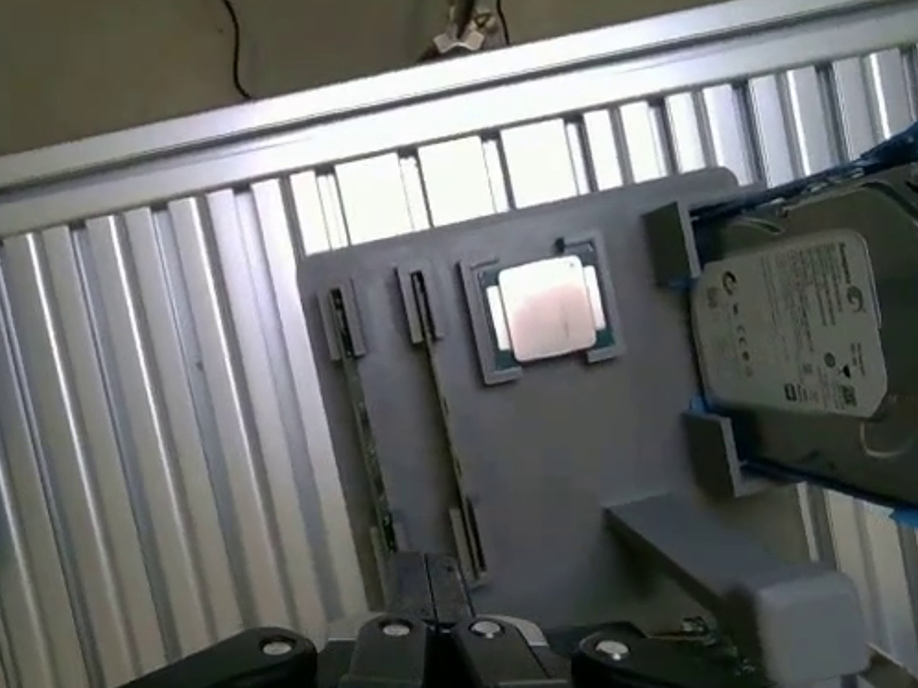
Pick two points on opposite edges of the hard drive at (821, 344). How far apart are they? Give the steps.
Physical size ~ 10.6 cm
Endpoints: (819, 183), (824, 482)
Apparent size = sqrt((824 - 819)**2 + (482 - 183)**2) = 299 px
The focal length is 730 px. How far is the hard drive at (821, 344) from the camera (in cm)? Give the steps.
Distance = focal length * physical size / apparent size = 730 * 10.6 / 299 = 25.9 cm
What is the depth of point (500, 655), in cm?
10.1
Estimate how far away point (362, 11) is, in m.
1.18
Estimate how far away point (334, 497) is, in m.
0.35
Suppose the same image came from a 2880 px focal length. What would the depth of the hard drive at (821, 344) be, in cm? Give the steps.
Distance = focal length * physical size / apparent size = 2880 * 10.6 / 299 = 102.1 cm
